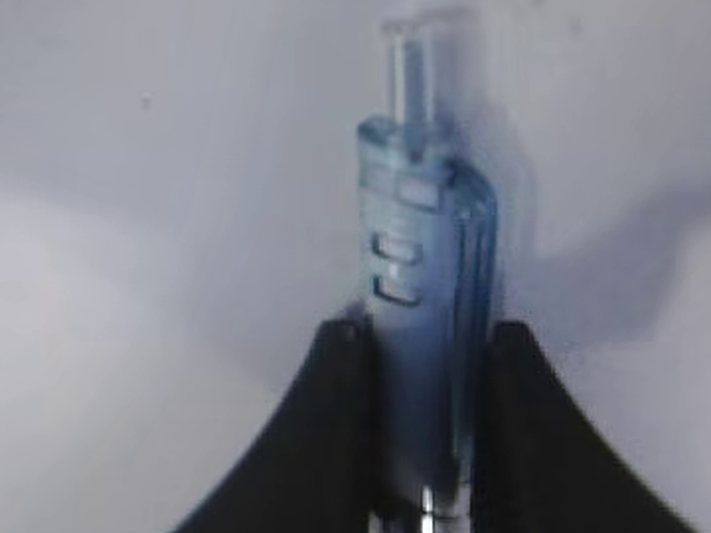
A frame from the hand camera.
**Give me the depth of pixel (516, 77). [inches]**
about 4.3 inches

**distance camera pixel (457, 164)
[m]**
about 0.111 metres

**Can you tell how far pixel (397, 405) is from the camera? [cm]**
about 11.8 centimetres

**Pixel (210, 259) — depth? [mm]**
about 122 millimetres

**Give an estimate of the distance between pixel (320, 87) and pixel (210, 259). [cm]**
about 2.6 centimetres

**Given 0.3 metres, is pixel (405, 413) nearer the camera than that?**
yes

